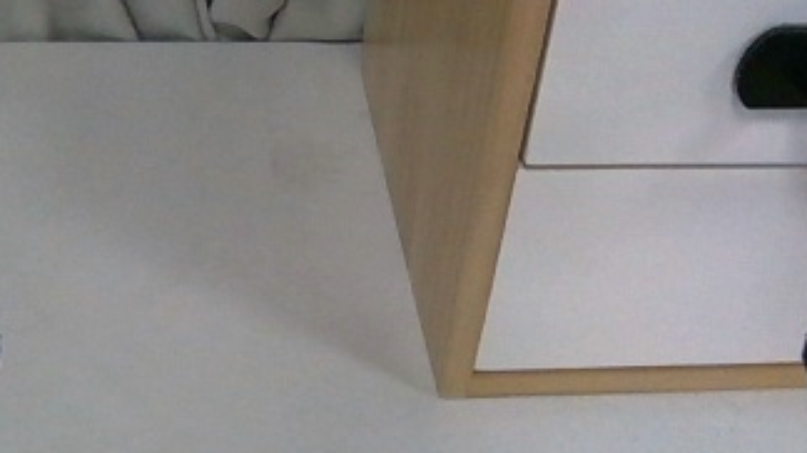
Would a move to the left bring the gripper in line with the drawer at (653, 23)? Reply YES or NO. NO
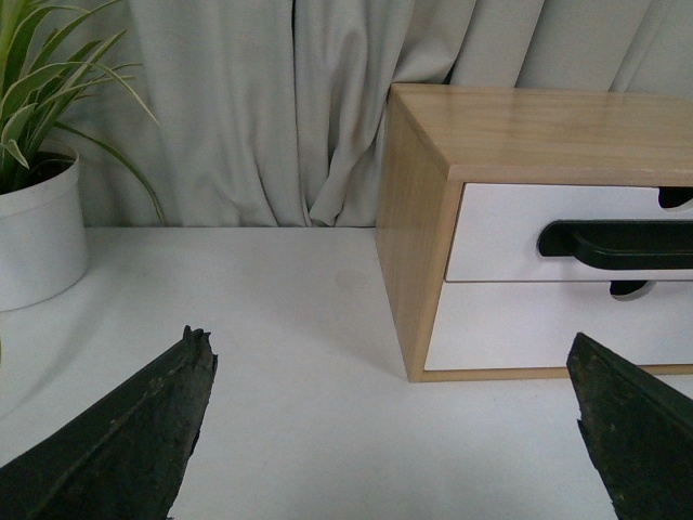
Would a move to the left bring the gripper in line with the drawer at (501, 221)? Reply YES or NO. NO
